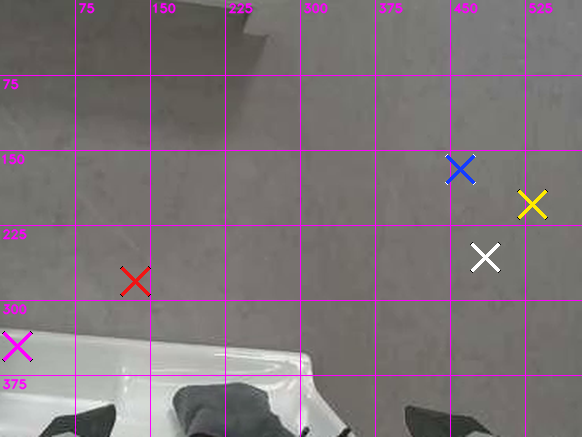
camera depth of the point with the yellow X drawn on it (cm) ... 80.6
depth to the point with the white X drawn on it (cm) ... 79.4
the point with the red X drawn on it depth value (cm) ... 69.8
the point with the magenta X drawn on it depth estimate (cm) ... 64.3
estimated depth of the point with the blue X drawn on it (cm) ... 78.6
